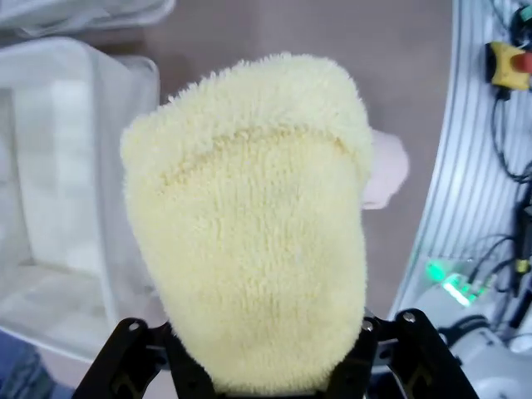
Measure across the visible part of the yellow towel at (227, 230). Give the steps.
Physical size ≈ 6.3 cm
Opposite edges: (137, 239), (361, 217)
Apparent size = √((361 − 137)² + (239 − 217)²) = 225 px
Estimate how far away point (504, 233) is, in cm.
52.2
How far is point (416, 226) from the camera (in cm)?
33.9
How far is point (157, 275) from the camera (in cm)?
7.9
